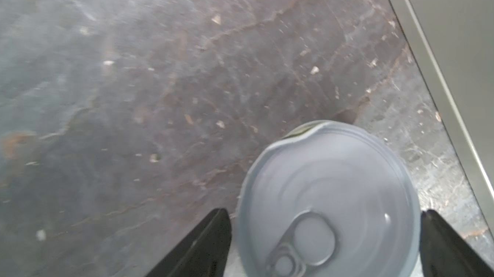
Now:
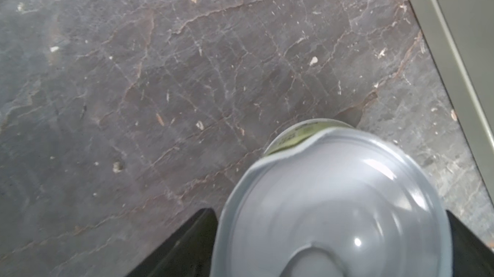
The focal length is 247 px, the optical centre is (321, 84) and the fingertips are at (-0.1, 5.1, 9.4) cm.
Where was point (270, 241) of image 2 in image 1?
[279, 205]
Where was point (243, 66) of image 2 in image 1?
[256, 75]
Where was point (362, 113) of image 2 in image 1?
[356, 115]
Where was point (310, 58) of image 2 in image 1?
[312, 68]
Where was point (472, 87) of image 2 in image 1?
[449, 91]
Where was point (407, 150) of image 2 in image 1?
[396, 147]
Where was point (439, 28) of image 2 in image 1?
[420, 42]
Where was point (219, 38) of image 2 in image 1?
[237, 52]
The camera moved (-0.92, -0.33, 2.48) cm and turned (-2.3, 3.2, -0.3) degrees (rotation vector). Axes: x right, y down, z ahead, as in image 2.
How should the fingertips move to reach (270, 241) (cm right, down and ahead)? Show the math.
Same point in image 1: (279, 205)
Lens distortion: small
With the camera's turn undone = (279, 205) rotated by (2.3, -3.2, 0.3) degrees = (265, 194)
Parallax in y = 194 − 241 = -47 px
Pixels from centre = 194 − 84 = 110 px
Depth = (focal length × move down − pixels from centre × move ahead) / parallax = (247 × (-0.33) − 110 × 2.48) / (-47) = (-81.51 − 272.8) / (-47) = -354.31 / (-47) = 7.5 cm
Right of the camera ≈ -1.6 cm
Down from the camera ≈ 4.5 cm
Offset = (right, down, depth) − fingertips = (-1.6, 4.5, 7.5) − (-0.1, 5.1, 9.4) = (-1.5, -0.6, -1.9) cm
Between the fingers? maybe
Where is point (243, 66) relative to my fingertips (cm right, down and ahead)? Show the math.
Same point in image 1: (256, 75)
Lens distortion: small
With the camera's turn undone = (256, 75) rotated by (2.3, -3.2, 0.3) degrees = (241, 64)
Parallax in x = 241 − 243 = -2 px, too small to triangulate
Estimated depth ≈ 13.9 cm
Right of the camera = (x − centre x) × depth / focal length = (243 − 321) × 13.9 / 247 = -4.4 cm
Down from the camera = (y − centre y) × depth / focal length = (66 − 84) × 13.9 / 247 = -1.0 cm
Offset = (right, down, depth) − fingertips = (-4.4, -1.0, 13.9) − (-0.1, 5.1, 9.4) = (-4.3, -6.1, 4.5) cm
Between the fingers? no
